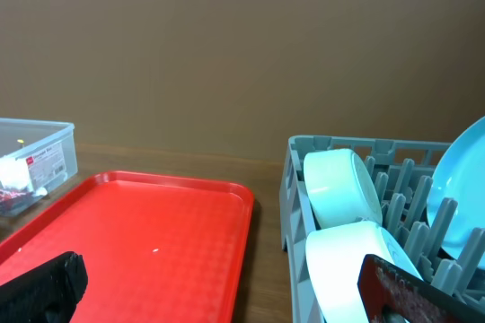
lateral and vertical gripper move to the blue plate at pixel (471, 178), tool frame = 31.4 cm to the right, 9.9 cm down.
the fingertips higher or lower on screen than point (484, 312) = Higher.
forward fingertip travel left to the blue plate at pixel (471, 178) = 25.1 cm.
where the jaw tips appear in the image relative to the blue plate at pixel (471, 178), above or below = Below.
